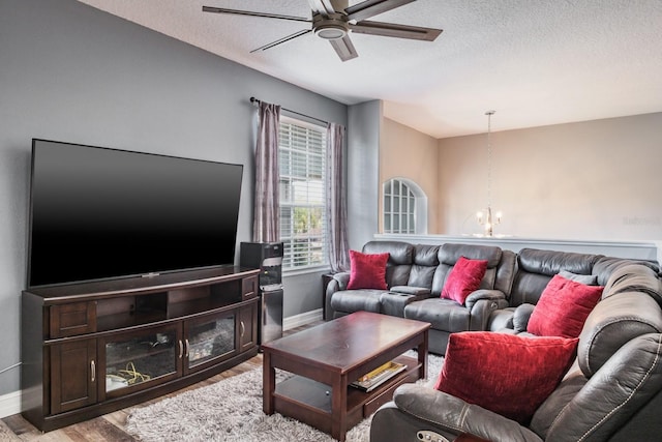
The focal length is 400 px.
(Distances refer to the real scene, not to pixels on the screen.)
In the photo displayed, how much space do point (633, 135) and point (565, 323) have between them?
517 centimetres

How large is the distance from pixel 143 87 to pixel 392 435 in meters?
3.33

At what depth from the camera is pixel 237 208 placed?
13.0ft

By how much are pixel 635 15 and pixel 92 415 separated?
4.92 metres

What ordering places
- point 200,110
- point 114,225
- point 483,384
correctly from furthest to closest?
point 200,110, point 114,225, point 483,384

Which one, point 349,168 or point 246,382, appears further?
point 349,168

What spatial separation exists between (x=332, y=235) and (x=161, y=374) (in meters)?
2.94

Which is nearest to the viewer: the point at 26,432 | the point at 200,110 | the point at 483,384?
the point at 483,384

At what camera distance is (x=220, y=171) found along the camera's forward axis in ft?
12.4

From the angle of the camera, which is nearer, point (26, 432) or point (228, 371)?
point (26, 432)

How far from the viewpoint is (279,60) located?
4.11 metres

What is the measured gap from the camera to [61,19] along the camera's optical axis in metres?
2.93

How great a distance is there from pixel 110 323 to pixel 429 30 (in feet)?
9.48

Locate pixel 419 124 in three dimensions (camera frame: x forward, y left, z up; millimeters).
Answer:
(6848, -1525, 1659)

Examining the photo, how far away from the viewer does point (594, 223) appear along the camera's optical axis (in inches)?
251

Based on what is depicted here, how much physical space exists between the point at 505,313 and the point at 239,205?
2734 mm

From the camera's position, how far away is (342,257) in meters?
5.55

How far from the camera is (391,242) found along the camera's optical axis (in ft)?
16.4

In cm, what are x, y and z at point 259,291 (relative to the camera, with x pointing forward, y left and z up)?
(393, 71, -70)

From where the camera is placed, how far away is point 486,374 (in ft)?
4.75

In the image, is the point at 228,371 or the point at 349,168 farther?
the point at 349,168

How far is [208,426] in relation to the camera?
8.16 feet

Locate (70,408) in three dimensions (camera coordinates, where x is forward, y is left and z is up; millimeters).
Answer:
(2512, 1646, -1184)
